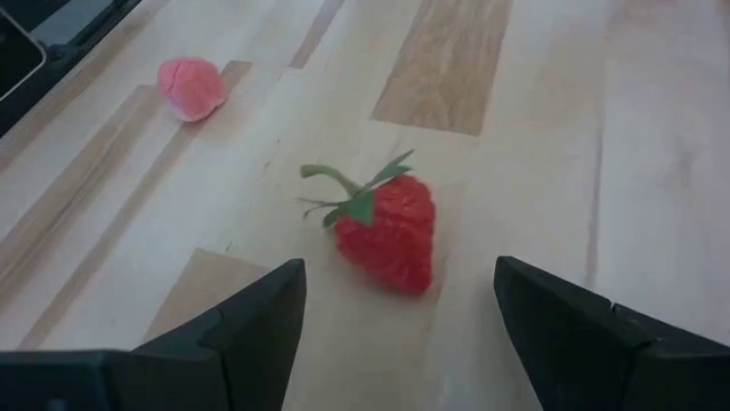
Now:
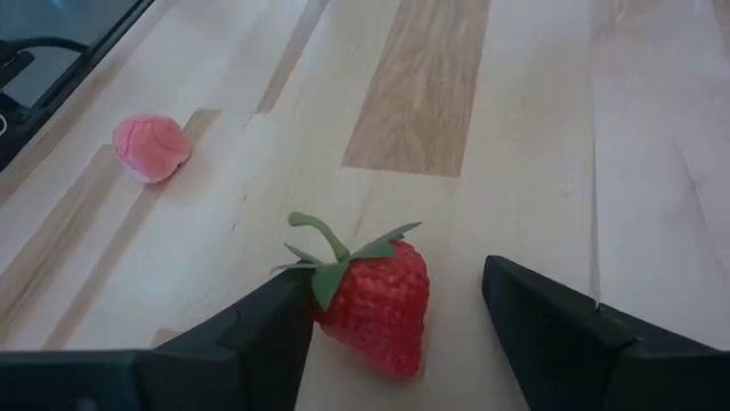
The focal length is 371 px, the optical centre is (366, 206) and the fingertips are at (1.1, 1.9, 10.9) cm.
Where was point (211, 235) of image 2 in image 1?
[245, 173]
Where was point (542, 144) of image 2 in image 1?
[554, 115]
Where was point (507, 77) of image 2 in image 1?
[527, 54]
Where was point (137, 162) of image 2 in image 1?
[179, 100]
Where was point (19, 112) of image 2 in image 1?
[55, 48]
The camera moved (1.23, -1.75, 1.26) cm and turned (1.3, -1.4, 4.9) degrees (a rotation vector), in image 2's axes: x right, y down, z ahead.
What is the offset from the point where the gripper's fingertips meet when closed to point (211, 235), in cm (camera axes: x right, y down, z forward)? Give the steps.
Same point in image 1: (245, 173)
Lens distortion: small
With the camera's turn undone = (245, 173) rotated by (-1.3, 1.4, -4.9) degrees = (253, 192)
Parallax in y = 192 - 235 = -43 px
Pixels from centre = 192 - 206 = -14 px
Depth = (focal length · move down - pixels from centre · move ahead) / parallax = (371 · (-1.75) - (-14) · 1.26) / (-43) = (-649.25 - (-17.64)) / (-43) = -631.61 / (-43) = 14.7 cm
Right of the camera = (x - centre x) · depth / focal length = (211 - 366) · 14.7 / 371 = -6.1 cm
Down from the camera = (y - centre y) · depth / focal length = (235 - 206) · 14.7 / 371 = 1.1 cm
From the fingertips = (right, down, depth) - fingertips = (-6.1, 1.1, 14.7) - (1.1, 1.9, 10.9) = (-7.2, -0.8, 3.8) cm
Would the fingertips close on that exact spot? no
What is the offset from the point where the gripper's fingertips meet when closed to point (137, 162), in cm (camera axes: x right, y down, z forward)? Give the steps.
Same point in image 1: (179, 100)
Lens distortion: small
With the camera's turn undone = (179, 100) rotated by (-1.3, 1.4, -4.9) degrees = (183, 126)
Parallax in x = 183 - 137 = 46 px
Pixels from centre = 183 - 366 = -183 px
Depth = (focal length · move right - pixels from centre · move ahead) / parallax = (371 · 1.23 - (-183) · 1.26) / 46 = (456.33 - (-230.58)) / 46 = 686.91 / 46 = 14.9 cm
Right of the camera = (x - centre x) · depth / focal length = (137 - 366) · 14.9 / 371 = -9.2 cm
Down from the camera = (y - centre y) · depth / focal length = (162 - 206) · 14.9 / 371 = -1.8 cm
From the fingertips = (right, down, depth) - fingertips = (-9.2, -1.8, 14.9) - (1.1, 1.9, 10.9) = (-10.3, -3.7, 4.0) cm
Would the fingertips close on that exact spot? no
